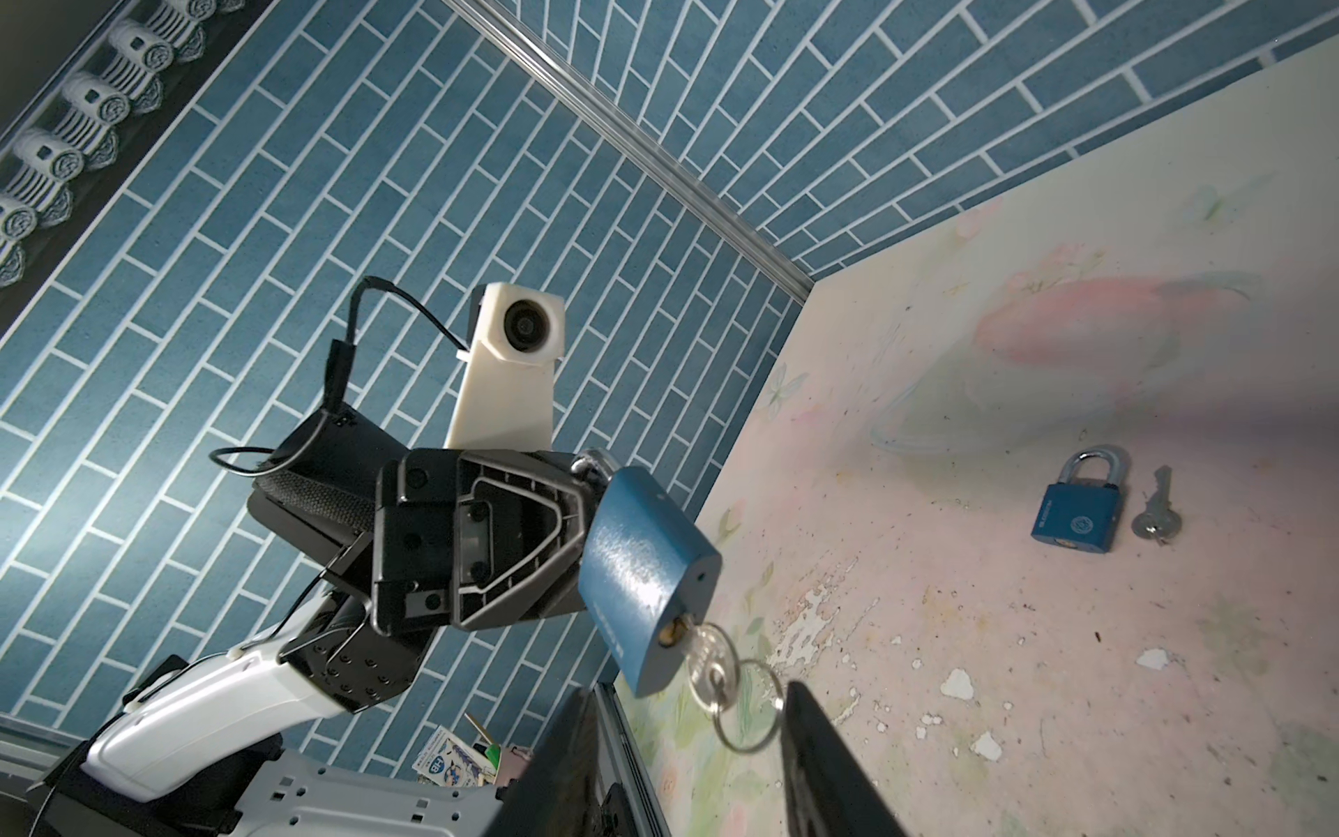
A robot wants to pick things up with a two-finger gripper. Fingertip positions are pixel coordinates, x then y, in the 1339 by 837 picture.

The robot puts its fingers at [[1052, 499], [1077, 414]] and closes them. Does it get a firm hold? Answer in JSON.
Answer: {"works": false, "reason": "finger_hits_object"}

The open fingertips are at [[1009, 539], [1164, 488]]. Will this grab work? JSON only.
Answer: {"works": true}

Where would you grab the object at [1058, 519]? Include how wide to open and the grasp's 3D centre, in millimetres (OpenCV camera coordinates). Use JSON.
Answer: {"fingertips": [[1066, 567], [1096, 472]], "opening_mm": 61, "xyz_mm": [244, 46, 287]}

